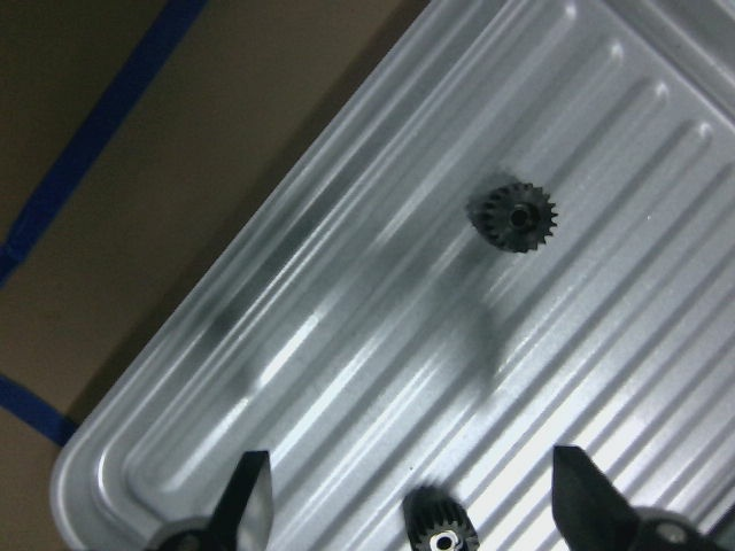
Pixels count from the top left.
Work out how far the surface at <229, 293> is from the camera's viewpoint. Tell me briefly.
From the viewpoint of this photo, the surface at <229, 293> is 0.170 m away.
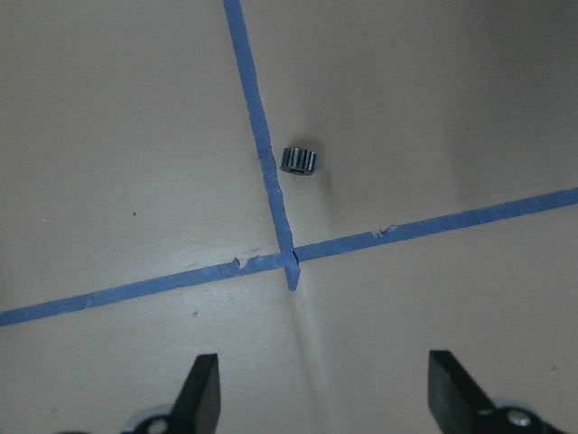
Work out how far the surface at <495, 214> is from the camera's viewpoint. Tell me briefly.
From the viewpoint of this photo, the surface at <495, 214> is 0.262 m away.
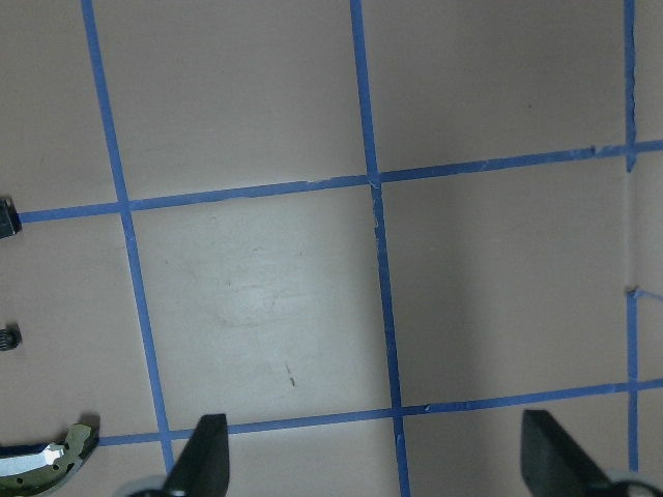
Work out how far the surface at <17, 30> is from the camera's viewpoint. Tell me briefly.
From the viewpoint of this photo, the surface at <17, 30> is 0.434 m away.
